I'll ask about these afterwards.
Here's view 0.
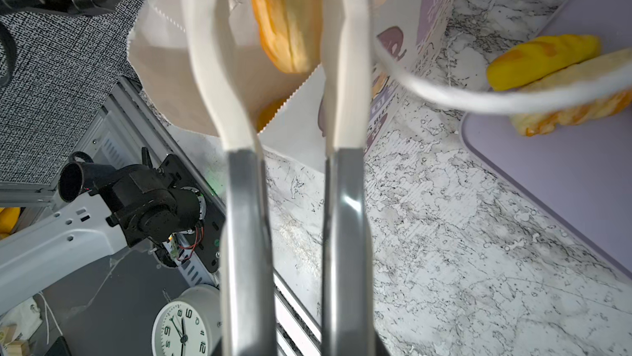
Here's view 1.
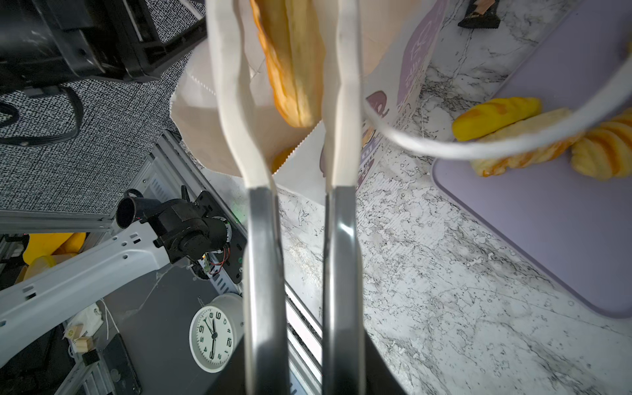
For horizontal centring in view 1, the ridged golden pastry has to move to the left.
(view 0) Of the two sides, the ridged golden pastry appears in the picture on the right.
